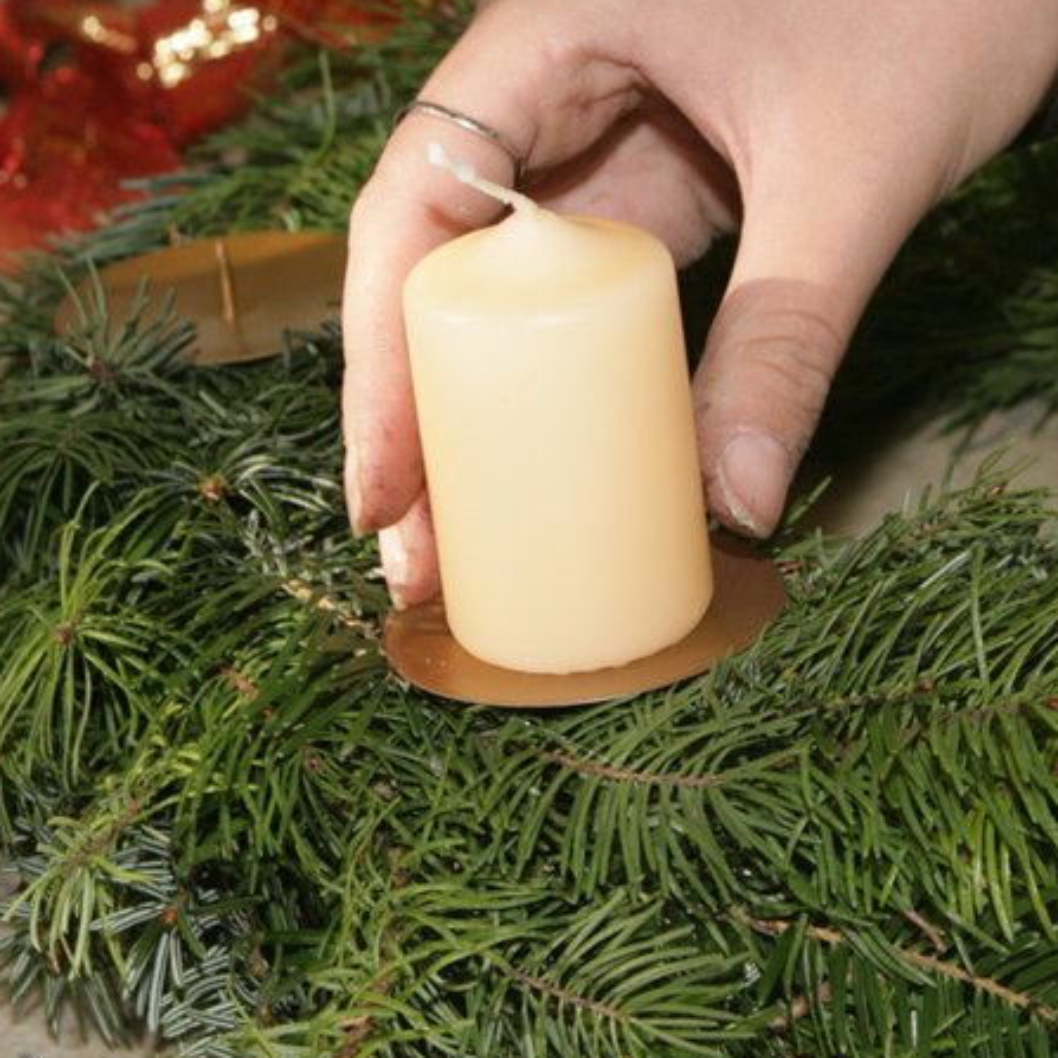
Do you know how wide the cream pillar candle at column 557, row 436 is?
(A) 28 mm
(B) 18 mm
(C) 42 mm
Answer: (C) 42 mm
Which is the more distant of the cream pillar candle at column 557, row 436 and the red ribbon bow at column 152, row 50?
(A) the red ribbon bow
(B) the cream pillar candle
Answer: (A) the red ribbon bow
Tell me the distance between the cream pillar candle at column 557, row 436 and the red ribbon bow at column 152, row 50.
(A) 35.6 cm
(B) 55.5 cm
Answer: (A) 35.6 cm
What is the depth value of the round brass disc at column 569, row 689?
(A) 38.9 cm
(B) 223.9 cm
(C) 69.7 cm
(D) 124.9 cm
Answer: (C) 69.7 cm
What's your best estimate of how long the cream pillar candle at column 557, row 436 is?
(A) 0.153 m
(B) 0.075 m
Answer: (B) 0.075 m
